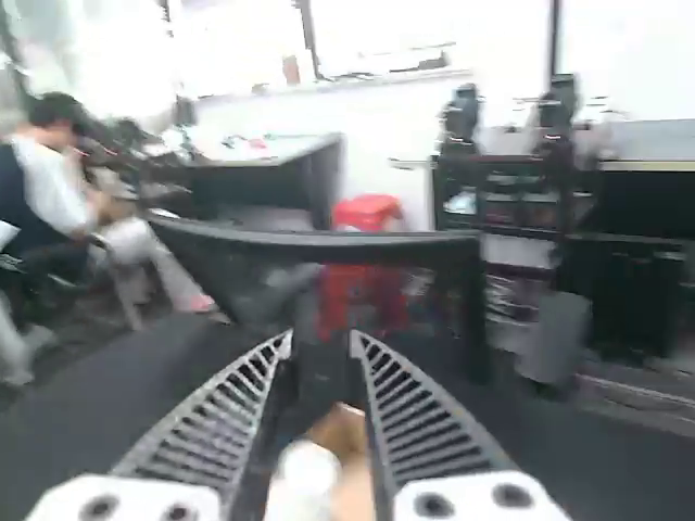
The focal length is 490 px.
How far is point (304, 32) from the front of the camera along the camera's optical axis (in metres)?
2.114

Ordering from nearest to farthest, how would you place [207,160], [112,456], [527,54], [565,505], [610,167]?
1. [565,505]
2. [112,456]
3. [610,167]
4. [527,54]
5. [207,160]

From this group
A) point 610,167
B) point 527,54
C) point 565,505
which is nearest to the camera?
point 565,505

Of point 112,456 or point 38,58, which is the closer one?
point 112,456

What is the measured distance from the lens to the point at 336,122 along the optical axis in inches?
88.17

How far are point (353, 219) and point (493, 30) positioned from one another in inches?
33.40

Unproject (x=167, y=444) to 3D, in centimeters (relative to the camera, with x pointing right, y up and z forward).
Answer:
(-3.1, -3.3, 8.7)

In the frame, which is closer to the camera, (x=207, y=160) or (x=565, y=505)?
(x=565, y=505)

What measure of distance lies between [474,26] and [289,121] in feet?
3.140

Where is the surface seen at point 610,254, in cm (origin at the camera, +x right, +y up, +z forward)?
(76.6, 0.3, 140.3)

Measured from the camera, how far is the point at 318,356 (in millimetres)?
622

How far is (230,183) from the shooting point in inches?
93.59

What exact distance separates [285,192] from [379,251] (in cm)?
180.1

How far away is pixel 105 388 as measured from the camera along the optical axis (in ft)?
2.053

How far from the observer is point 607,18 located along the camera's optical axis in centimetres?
151.0

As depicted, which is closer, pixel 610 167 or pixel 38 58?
pixel 610 167

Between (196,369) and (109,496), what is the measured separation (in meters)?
0.588

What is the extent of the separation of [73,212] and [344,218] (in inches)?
38.66

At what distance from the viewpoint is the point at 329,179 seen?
2.333 m

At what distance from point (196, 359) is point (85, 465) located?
17.8 centimetres

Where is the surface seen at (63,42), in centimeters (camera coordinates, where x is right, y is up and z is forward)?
(-149.4, 114.8, 266.0)

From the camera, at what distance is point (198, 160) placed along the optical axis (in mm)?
2156

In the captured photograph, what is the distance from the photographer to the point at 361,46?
2.024 meters
